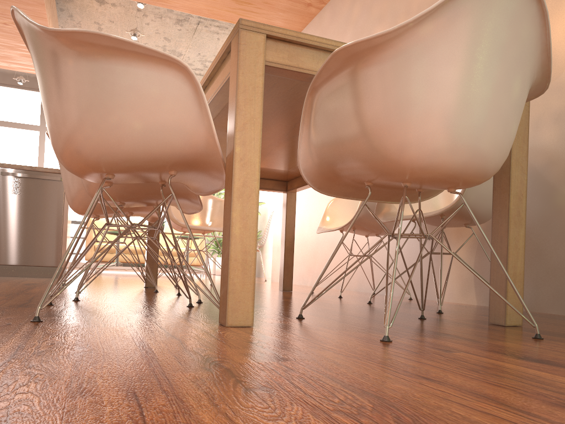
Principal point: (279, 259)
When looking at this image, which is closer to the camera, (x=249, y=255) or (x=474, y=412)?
(x=474, y=412)

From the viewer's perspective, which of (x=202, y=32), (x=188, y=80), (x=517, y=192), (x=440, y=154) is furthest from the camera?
(x=202, y=32)

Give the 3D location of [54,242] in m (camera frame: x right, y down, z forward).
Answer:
(-1.84, -0.14, 3.99)

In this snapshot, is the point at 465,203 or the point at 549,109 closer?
the point at 465,203

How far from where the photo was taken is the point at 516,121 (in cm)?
130

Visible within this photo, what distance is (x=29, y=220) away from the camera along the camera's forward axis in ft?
12.9

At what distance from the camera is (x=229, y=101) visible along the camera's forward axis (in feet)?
4.37

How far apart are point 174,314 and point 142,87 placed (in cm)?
67

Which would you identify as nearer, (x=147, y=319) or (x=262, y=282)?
(x=147, y=319)

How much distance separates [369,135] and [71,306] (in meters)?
1.13

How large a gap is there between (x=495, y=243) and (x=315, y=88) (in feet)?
2.66

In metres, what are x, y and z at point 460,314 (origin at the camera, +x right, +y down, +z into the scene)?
(0.76, 0.23, 2.04)

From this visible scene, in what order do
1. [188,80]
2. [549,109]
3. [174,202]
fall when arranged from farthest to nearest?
[549,109] → [174,202] → [188,80]

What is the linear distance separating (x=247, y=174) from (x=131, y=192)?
90 centimetres

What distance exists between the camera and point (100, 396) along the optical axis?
0.57 meters

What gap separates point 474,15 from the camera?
1142 millimetres

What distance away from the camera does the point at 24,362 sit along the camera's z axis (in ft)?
2.40

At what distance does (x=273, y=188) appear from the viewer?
3443 millimetres

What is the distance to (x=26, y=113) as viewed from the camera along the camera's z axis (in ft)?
27.9

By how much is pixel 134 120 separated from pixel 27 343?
667 millimetres

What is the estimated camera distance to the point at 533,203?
96.2 inches

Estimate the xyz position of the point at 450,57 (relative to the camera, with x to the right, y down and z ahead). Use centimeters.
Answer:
(41, -48, 116)

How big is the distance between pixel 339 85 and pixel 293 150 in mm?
1259
